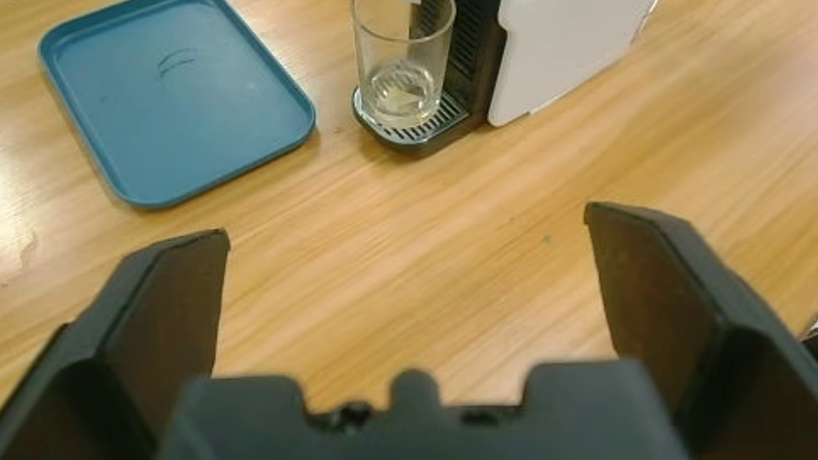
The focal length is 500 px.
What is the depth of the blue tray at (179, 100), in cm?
42.8
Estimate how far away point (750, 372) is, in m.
0.074
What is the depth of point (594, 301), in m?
0.365
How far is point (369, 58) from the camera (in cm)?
35.2
